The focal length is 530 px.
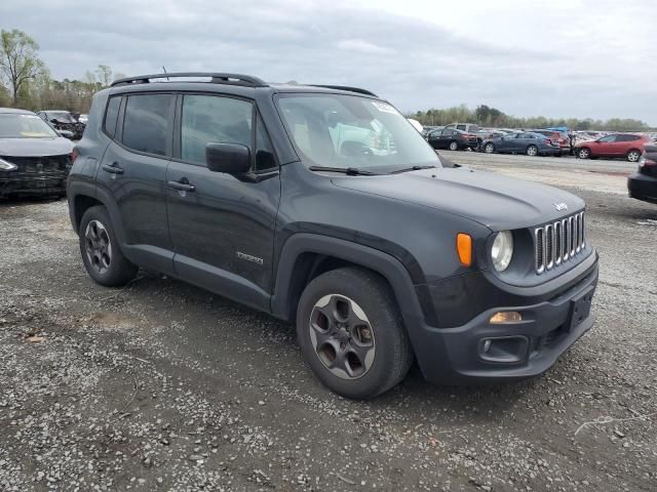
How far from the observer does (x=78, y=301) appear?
4.70 m

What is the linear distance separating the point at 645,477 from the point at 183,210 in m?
3.25

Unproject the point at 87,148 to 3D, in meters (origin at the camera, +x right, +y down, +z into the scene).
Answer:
(-2.23, -0.91, 4.93)

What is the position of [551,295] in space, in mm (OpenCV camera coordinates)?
(1199, 267, 2855)

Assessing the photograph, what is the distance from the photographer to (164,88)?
4.27 meters

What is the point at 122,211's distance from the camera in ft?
14.9

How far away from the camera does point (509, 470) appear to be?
102 inches

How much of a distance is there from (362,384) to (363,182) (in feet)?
3.86

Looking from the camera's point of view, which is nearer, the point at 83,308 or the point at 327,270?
the point at 327,270

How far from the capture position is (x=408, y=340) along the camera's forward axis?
2.94 m

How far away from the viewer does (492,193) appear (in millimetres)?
3156

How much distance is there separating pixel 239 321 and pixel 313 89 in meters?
1.91

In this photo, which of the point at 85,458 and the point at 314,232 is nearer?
the point at 85,458

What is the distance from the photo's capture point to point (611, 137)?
28.1m

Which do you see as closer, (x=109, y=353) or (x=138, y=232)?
(x=109, y=353)

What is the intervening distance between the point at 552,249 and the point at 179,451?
2.30m

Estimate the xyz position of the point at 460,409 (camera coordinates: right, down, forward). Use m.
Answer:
(0.77, 0.96, 3.11)

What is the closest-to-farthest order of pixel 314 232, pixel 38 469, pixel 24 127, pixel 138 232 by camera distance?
pixel 38 469 < pixel 314 232 < pixel 138 232 < pixel 24 127

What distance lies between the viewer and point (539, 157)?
2945 centimetres

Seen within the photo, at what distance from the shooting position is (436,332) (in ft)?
8.98

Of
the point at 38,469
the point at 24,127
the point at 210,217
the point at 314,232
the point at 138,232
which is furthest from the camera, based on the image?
the point at 24,127

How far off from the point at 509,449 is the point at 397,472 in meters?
0.63

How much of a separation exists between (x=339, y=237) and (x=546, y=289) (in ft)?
3.75
